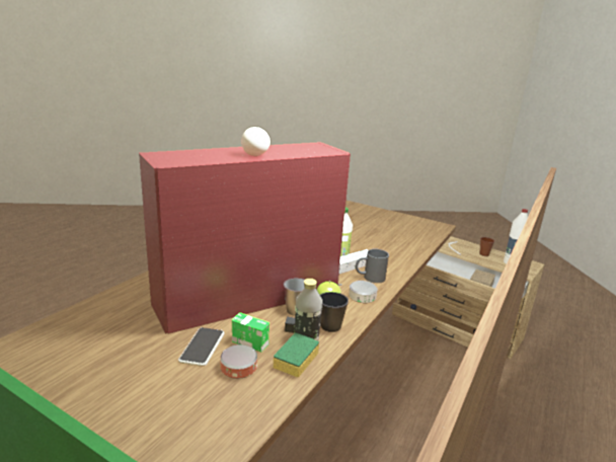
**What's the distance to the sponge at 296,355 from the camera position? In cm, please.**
About 106.2 cm.

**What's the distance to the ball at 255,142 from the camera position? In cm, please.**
About 112.3 cm.

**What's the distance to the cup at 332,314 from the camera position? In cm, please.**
About 118.5 cm.

